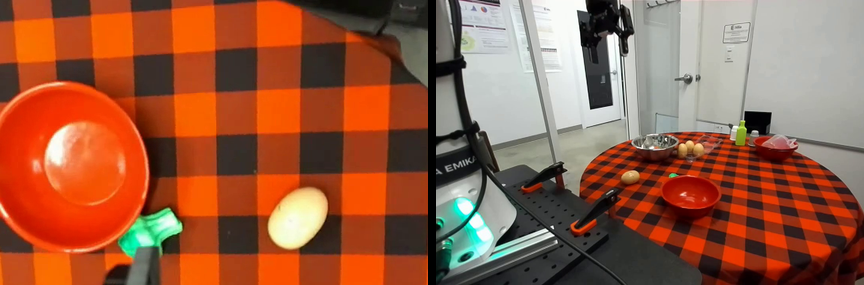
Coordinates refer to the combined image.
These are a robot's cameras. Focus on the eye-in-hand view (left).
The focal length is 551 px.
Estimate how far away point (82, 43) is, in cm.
54.4
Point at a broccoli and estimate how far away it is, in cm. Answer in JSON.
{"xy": [149, 228], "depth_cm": 54.2}
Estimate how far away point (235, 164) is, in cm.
54.3
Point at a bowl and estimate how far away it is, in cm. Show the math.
Pixel: (67, 167)
Edges: (43, 85), (91, 250)
Span in pixels = √((91 − 43)² + (250 − 85)²) = 172 px
Physical span ≈ 16.1 cm
Depth = focal length × physical span / span in pixels = 551 × 16.1 / 172 = 51.6 cm
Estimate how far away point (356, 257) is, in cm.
53.6
